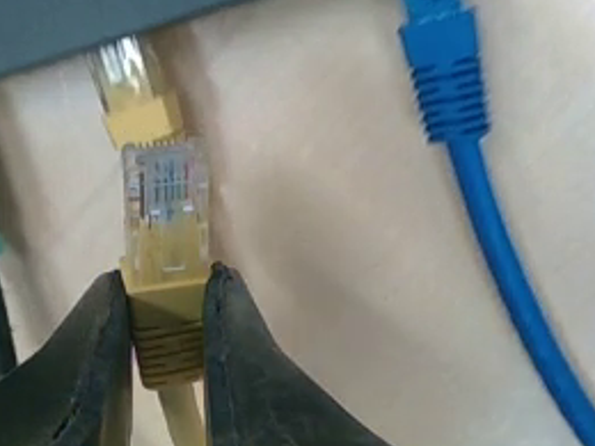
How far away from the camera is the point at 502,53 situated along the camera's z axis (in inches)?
6.65

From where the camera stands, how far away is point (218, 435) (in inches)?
3.28

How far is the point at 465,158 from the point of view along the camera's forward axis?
163 mm

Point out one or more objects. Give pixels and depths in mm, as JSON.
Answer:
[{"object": "yellow plug", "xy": [165, 193], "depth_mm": 138}, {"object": "seated yellow connector", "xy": [131, 97], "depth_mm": 164}]

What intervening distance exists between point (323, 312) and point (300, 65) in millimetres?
50

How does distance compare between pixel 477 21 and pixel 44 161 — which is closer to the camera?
pixel 477 21

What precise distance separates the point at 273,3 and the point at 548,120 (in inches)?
2.19

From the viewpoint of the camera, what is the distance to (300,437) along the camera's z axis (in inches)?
3.24

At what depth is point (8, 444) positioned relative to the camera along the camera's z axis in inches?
3.07

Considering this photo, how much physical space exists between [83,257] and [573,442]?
106mm

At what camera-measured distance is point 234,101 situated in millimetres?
179

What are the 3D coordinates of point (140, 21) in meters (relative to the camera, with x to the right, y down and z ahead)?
(-0.027, -0.035, 0.152)

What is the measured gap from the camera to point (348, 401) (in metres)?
0.191

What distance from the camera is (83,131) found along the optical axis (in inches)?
7.32

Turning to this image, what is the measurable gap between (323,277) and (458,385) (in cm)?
3.4

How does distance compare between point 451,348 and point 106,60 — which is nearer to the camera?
point 106,60

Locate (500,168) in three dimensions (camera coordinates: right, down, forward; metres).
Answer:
(0.038, -0.011, 0.174)
